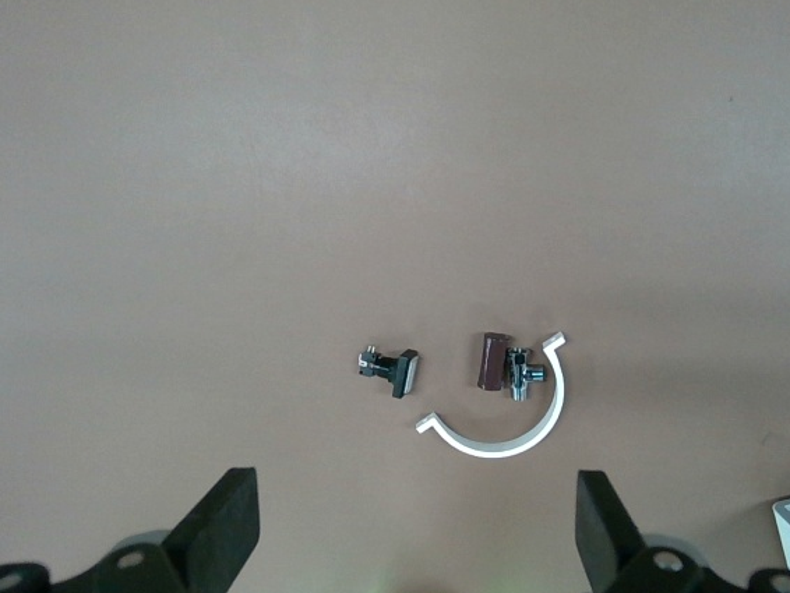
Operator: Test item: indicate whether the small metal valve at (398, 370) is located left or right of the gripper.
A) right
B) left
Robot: B) left
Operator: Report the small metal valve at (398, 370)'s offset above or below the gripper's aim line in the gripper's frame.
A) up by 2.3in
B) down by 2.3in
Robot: B) down by 2.3in
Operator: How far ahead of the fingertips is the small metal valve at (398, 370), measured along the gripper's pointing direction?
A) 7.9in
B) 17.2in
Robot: B) 17.2in
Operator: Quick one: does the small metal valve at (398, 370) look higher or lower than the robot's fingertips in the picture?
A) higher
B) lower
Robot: A) higher
